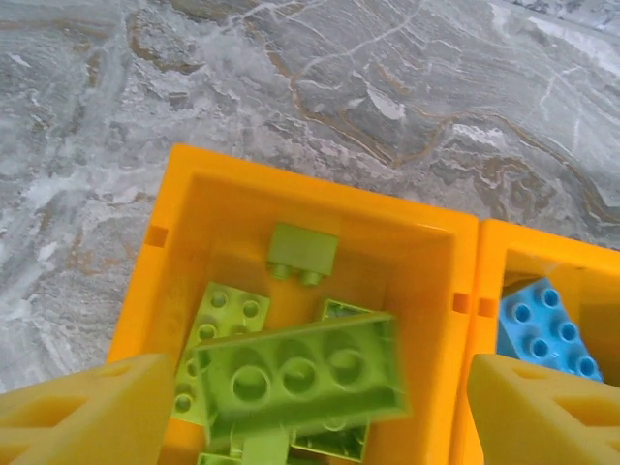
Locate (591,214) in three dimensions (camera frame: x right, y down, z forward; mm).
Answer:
(178, -12, 242)

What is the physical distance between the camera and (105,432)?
0.217 ft

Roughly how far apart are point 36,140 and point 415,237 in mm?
209

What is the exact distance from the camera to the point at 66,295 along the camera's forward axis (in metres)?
0.20

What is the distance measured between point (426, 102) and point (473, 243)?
0.438ft

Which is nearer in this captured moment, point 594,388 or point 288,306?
point 594,388

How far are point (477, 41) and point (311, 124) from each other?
0.440ft

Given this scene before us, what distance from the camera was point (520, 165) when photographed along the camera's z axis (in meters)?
0.24

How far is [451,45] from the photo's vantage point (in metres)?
0.26

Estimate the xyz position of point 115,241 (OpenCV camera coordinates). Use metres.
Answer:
(-0.107, 0.005, 0.203)

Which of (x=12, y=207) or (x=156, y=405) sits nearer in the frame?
(x=156, y=405)

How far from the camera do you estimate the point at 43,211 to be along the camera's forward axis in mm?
201

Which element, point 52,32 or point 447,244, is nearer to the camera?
point 447,244

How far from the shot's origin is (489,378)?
0.08m

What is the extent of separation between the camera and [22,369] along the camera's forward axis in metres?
0.19

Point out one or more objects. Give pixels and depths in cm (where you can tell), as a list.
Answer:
- blurred lime lego (295, 372)
- mid bin (489, 281): 14.1 cm

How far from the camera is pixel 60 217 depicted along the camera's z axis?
0.20 metres

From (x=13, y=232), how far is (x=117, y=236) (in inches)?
2.08
